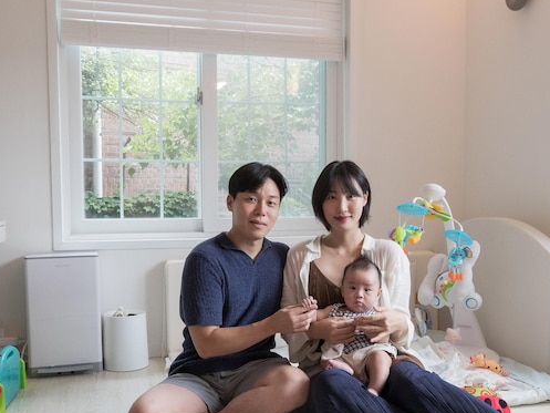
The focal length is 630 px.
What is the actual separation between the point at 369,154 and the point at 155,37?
1.27 m

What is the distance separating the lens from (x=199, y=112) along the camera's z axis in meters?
3.38

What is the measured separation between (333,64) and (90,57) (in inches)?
50.8

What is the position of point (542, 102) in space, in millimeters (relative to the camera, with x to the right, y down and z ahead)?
(1242, -481, 2935)

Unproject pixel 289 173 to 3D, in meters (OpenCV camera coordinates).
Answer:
(0.08, -0.18, 3.57)

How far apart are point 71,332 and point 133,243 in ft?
1.74

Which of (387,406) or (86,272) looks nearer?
(387,406)

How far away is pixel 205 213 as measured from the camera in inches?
133

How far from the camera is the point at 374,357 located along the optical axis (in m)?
1.87

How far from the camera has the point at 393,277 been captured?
1.98m

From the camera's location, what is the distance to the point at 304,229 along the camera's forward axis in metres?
3.52

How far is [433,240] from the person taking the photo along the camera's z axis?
362cm

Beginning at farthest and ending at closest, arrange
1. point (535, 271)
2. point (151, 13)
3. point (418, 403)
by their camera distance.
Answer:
point (151, 13), point (535, 271), point (418, 403)

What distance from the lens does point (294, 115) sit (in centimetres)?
355

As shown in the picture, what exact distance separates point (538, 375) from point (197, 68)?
2222mm

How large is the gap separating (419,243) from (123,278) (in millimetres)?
1676

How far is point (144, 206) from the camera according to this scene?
3361mm

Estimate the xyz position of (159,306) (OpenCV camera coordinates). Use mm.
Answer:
(-584, 508, 3215)

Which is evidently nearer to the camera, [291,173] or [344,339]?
[344,339]

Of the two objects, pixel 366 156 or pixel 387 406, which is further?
pixel 366 156

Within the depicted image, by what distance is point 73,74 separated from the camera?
321 cm

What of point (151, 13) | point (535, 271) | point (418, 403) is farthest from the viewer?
point (151, 13)

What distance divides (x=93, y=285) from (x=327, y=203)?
4.52 feet
